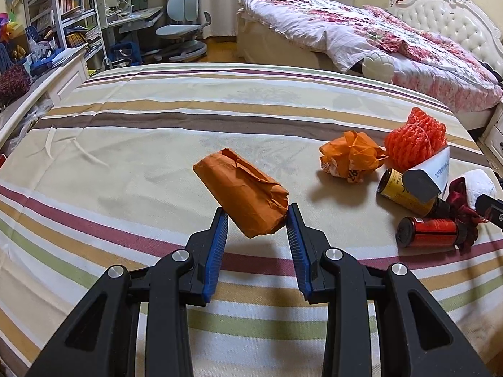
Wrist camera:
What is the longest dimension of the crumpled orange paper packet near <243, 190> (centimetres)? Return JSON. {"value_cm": 5.0}
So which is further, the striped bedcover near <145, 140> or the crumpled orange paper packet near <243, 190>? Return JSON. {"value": "striped bedcover"}
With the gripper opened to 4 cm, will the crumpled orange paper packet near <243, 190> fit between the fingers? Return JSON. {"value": true}
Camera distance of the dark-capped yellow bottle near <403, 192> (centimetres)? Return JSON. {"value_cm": 14.7}
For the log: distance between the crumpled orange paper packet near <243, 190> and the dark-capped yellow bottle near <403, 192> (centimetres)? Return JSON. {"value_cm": 13.1}
